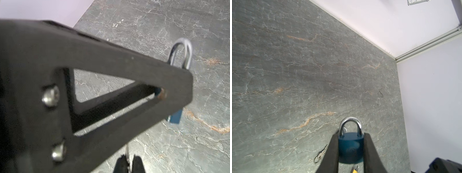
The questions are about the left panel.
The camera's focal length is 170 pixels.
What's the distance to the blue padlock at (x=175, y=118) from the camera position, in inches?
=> Looks like 3.7 inches.
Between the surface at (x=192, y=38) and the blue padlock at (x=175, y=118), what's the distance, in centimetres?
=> That's roughly 30.1 centimetres.
